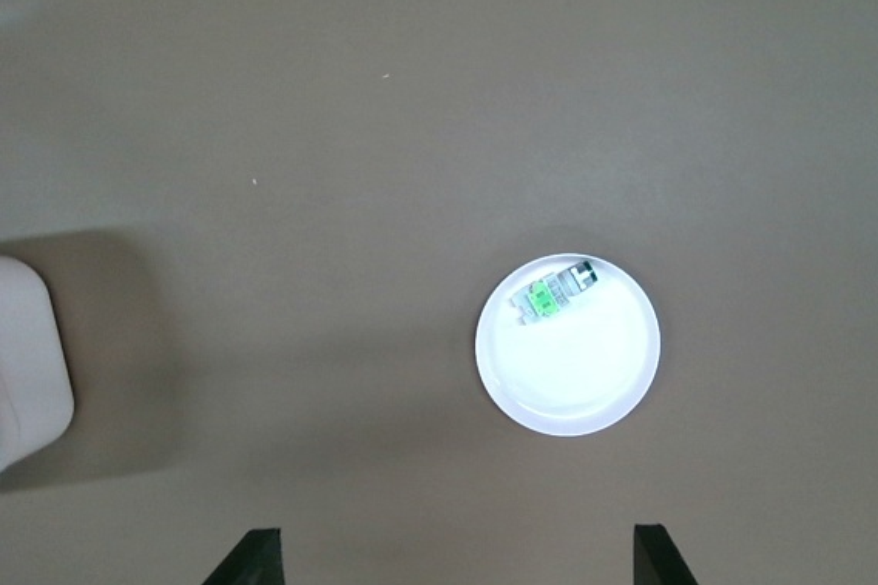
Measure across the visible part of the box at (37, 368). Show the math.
Real span ≈ 17.7 cm
Edges: (37, 272), (37, 451)
Span in the image = 451 - 272 = 179 px
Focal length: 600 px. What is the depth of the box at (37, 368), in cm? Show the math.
Depth = focal length × real span / span in the image = 600 × 17.7 / 179 = 59.3 cm
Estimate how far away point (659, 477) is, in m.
0.630
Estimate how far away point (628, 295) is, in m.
0.603
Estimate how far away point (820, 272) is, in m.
0.605
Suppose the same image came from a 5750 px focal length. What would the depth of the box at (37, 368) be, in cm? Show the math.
Depth = focal length × real span / span in the image = 5750 × 17.7 / 179 = 568.6 cm
